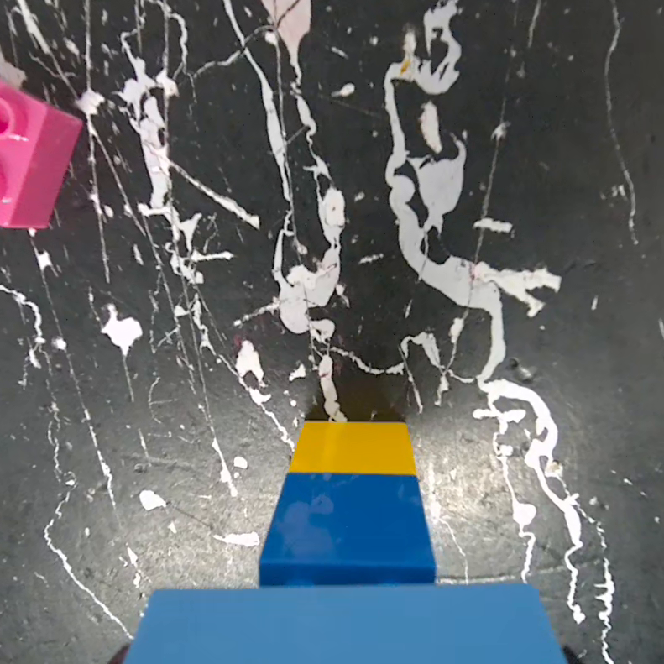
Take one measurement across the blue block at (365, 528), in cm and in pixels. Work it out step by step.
Physical size ~ 3.2 cm
Endpoints: (269, 530), (427, 527)
Size in pixels = sqrt((427 - 269)**2 + (530 - 527)**2) = 158 px
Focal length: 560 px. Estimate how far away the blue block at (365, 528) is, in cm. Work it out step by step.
Depth = focal length * physical size / size in pixels = 560 * 3.2 / 158 = 11.3 cm
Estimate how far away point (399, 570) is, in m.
0.10
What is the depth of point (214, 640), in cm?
7.6
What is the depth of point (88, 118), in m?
0.16
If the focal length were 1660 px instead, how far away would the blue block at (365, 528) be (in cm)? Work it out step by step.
Depth = focal length * physical size / size in pixels = 1660 * 3.2 / 158 = 33.6 cm
